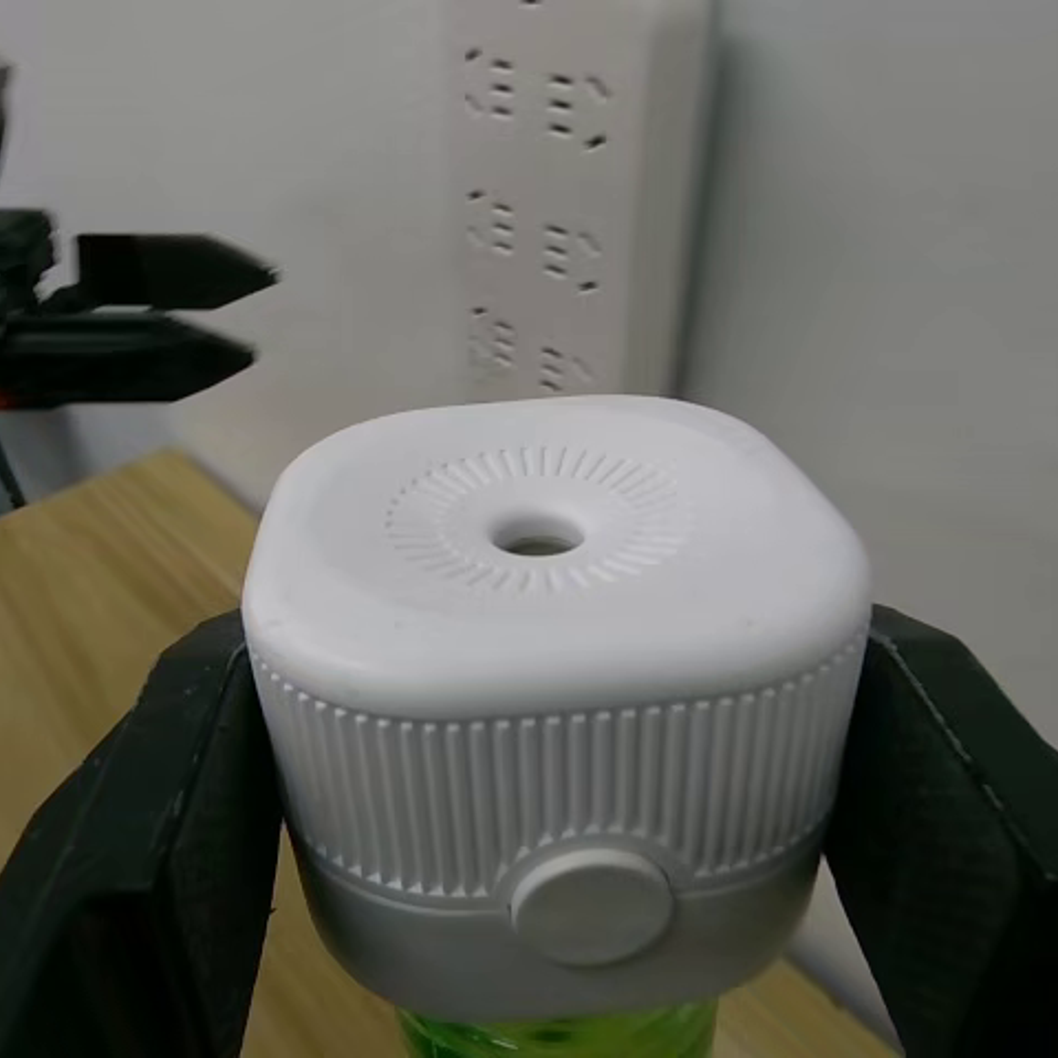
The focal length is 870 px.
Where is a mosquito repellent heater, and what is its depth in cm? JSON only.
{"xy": [552, 662], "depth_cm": 6.4}
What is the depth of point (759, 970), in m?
0.080
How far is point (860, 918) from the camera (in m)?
0.077
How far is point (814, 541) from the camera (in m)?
0.075
